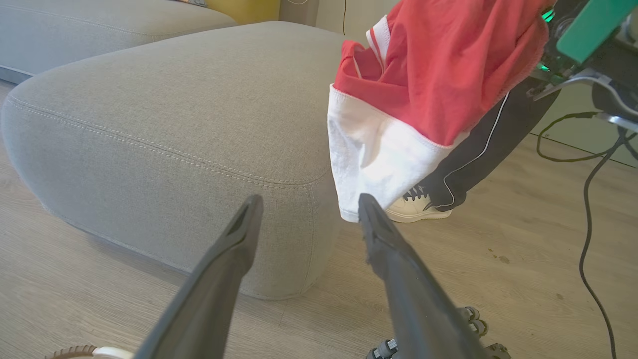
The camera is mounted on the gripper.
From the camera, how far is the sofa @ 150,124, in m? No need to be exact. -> 0.32
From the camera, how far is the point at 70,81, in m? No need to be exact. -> 0.35
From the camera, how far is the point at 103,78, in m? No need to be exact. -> 0.37
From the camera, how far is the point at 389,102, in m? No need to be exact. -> 0.20
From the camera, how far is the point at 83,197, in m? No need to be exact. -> 0.37
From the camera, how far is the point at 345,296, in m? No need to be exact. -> 0.56
